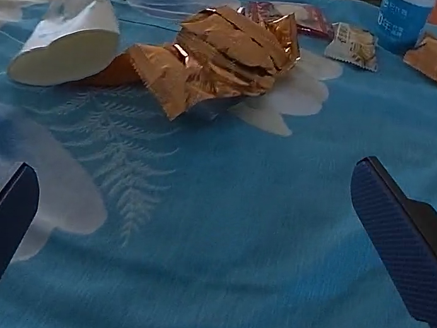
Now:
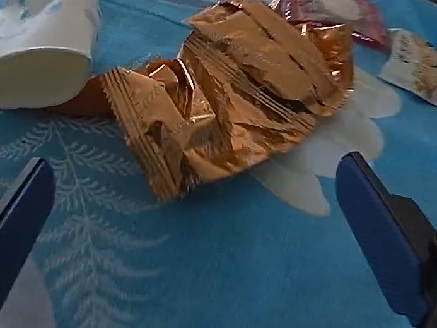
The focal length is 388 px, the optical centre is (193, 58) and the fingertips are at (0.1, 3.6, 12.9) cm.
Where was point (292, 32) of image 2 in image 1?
[253, 24]
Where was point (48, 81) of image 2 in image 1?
[91, 57]
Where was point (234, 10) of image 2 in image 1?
[210, 13]
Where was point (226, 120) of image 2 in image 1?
[211, 76]
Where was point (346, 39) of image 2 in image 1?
[292, 26]
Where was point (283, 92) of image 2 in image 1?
[249, 62]
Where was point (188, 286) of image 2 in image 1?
[197, 179]
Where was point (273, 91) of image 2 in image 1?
[242, 63]
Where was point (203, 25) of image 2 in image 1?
[189, 25]
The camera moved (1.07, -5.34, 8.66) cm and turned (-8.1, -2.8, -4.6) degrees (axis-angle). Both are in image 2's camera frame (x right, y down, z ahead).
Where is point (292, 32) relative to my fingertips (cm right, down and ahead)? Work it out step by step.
Same point in image 1: (253, 24)
Lens distortion: small
Corrected for the turn = (253, 24) rotated by (8.1, 2.8, 4.6) degrees = (279, -27)
Parallax in y = -27 - 32 = -59 px
Pixels from centre = -27 - 58 = -85 px
Depth = (focal length * move down - pixels from centre * move ahead) / parallax = (388 * (-5.34) - (-85) * 8.66) / (-59) = (-2071.92 - (-736.1)) / (-59) = -1335.82 / (-59) = 22.6 cm
Right of the camera ≈ 5.9 cm
Down from the camera ≈ -1.5 cm
Offset = (right, down, depth) - fingertips = (5.9, -1.5, 22.6) - (0.1, 3.6, 12.9) = (5.8, -5.1, 9.7) cm
Between the fingers? no
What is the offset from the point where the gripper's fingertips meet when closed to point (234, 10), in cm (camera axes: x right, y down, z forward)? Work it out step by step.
Same point in image 1: (210, 13)
Lens distortion: small
Corrected for the turn = (210, 13) rotated by (8.1, 2.8, 4.6) degrees = (236, -42)
Parallax in y = -42 - 10 = -52 px
Pixels from centre = -42 - 58 = -100 px
Depth = (focal length * move down - pixels from centre * move ahead) / parallax = (388 * (-5.34) - (-100) * 8.66) / (-52) = (-2071.92 - (-866)) / (-52) = -1205.92 / (-52) = 23.2 cm
Right of the camera = (x - centre x) * depth / focal length = (234 - 193) * 23.2 / 388 = 2.5 cm
Down from the camera = (y - centre y) * depth / focal length = (10 - 58) * 23.2 / 388 = -2.9 cm
Offset = (right, down, depth) - fingertips = (2.5, -2.9, 23.2) - (0.1, 3.6, 12.9) = (2.4, -6.5, 10.3) cm
Between the fingers? no
